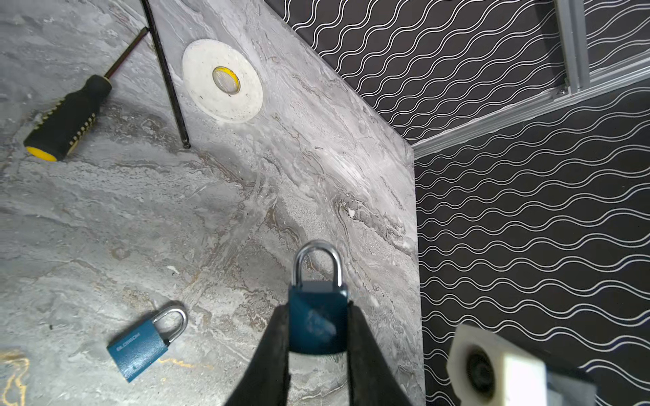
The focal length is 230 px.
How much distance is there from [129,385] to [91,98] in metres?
0.260

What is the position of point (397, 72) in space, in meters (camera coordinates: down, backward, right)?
(-0.283, -0.584, 0.200)

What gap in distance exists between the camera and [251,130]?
363mm

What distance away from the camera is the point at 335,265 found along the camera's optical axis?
94mm

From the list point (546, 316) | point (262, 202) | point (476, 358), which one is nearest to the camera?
point (476, 358)

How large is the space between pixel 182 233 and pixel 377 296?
0.396 m

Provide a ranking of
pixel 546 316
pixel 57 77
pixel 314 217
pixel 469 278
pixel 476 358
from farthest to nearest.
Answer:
1. pixel 469 278
2. pixel 546 316
3. pixel 314 217
4. pixel 57 77
5. pixel 476 358

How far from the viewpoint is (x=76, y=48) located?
23.9 cm

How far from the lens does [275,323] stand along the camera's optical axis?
3.13 inches

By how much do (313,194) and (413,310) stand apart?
15.52 inches

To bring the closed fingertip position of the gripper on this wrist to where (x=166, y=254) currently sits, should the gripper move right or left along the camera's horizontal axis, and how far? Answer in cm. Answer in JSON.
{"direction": "left", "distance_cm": 17.0}

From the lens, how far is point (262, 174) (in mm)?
359

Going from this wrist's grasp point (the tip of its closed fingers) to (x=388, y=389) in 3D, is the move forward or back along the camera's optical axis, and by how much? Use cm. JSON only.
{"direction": "back", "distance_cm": 4.0}

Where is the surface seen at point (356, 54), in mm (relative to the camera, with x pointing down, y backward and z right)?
(-309, -556, 92)

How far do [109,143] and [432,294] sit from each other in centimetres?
73.6

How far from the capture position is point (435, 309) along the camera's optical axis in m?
0.612

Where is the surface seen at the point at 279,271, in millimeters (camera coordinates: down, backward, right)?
(115, -343, -60)

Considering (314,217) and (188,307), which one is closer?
(188,307)

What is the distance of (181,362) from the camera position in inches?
9.57

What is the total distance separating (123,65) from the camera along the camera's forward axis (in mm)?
264

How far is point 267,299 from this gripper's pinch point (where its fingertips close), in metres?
0.257

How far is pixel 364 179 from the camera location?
1.791 ft

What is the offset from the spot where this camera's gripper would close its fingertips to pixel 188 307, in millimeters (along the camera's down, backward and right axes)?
(73, -164, -148)

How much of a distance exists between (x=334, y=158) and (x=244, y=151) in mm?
202

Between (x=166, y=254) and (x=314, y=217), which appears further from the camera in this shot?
(x=314, y=217)

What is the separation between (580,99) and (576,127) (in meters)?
0.066

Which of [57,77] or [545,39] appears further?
[545,39]
